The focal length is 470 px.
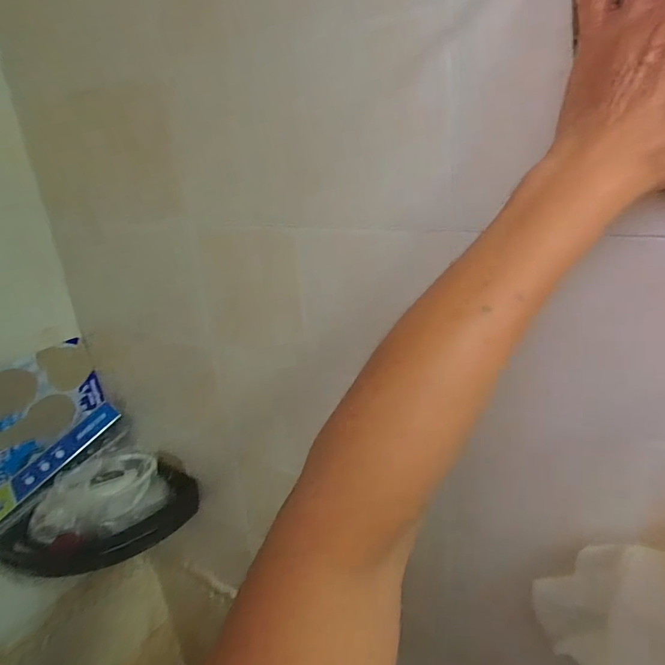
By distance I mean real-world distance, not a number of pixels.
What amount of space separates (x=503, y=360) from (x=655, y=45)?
0.562 ft

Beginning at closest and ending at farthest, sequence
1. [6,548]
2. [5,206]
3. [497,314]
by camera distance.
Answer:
[497,314] → [6,548] → [5,206]

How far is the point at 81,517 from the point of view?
2.036ft

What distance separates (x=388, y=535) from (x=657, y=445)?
0.272m

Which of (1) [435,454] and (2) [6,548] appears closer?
(1) [435,454]

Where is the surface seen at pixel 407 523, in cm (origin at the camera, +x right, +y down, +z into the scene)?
(3.3, 8.5, 20.9)

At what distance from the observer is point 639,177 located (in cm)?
23.6

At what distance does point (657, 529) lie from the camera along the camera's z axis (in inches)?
14.22

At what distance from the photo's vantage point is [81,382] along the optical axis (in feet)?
2.359

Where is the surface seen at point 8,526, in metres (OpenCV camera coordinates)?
(-0.404, 0.241, 0.586)

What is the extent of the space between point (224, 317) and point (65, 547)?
352 mm

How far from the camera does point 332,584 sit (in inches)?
7.62

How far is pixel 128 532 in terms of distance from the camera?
2.041 ft

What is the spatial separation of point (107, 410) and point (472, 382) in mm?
640

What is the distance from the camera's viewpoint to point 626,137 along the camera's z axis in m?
0.233

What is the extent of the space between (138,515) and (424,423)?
557mm

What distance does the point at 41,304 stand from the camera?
0.712m

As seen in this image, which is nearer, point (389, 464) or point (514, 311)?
point (389, 464)

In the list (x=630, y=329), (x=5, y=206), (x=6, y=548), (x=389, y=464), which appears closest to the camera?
(x=389, y=464)

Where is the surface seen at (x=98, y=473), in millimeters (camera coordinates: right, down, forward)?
(-327, 198, 659)

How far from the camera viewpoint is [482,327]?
22.1 centimetres

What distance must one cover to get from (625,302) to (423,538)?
0.896 feet

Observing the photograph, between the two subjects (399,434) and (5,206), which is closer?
(399,434)
